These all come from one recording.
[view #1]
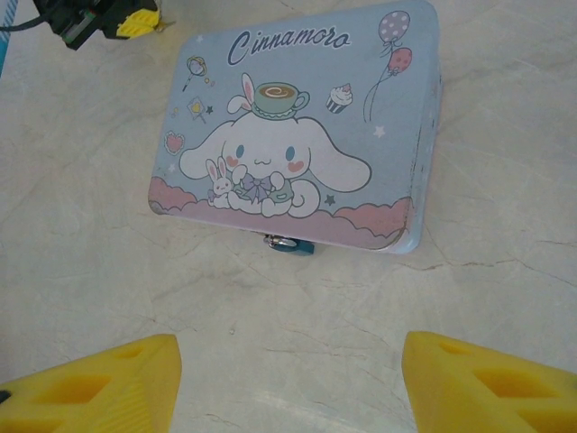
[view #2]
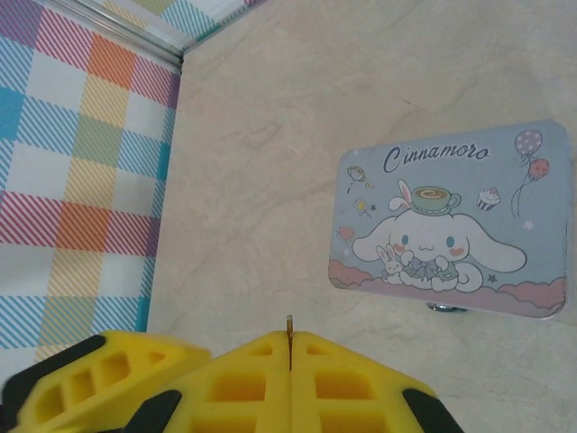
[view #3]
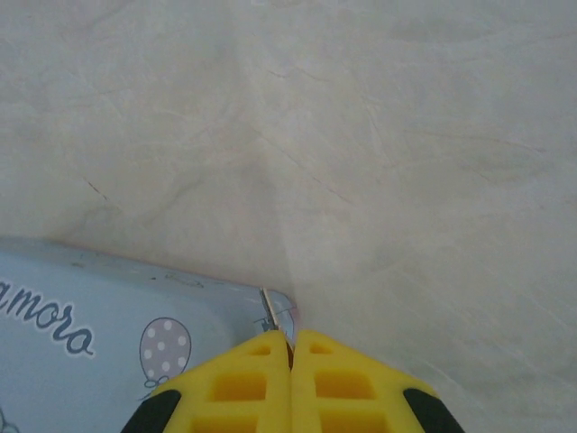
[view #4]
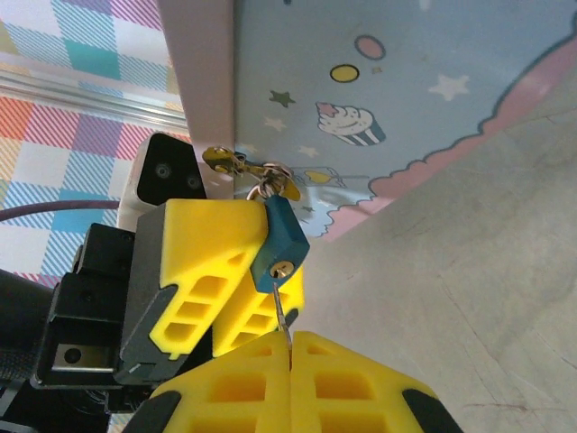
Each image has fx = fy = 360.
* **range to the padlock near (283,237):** 11.1 cm.
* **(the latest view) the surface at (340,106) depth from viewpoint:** 8.1 cm.
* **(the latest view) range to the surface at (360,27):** 6.1 cm.
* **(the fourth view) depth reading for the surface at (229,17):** 6.5 cm.
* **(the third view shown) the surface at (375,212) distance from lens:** 15.7 cm.
